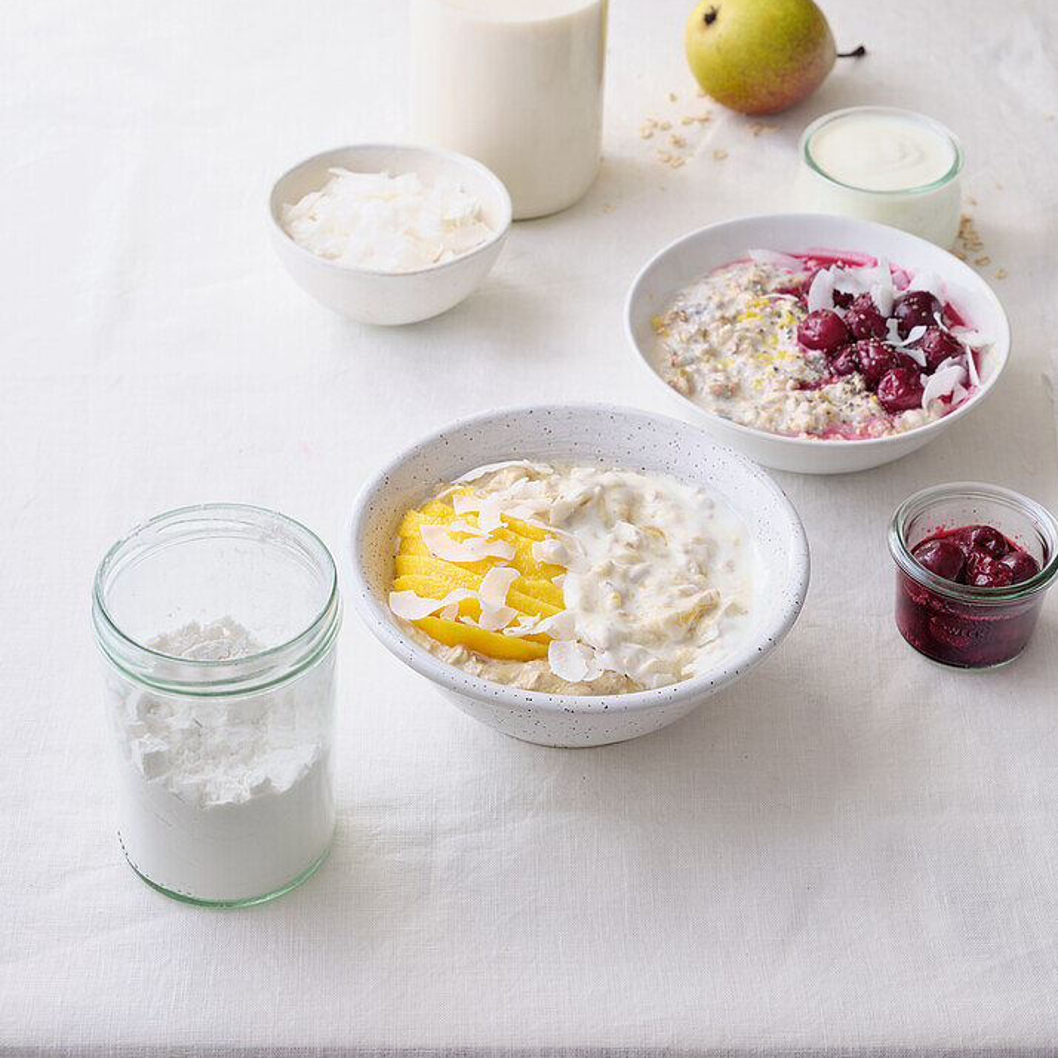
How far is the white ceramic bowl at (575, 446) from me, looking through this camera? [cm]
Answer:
It's roughly 91.5cm from the lens.
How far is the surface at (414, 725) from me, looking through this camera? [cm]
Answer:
It's roughly 85.5cm from the lens.
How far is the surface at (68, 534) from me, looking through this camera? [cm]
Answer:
It's roughly 91.5cm from the lens.
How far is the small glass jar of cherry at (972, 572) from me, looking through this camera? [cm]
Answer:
It's roughly 88.1cm from the lens.
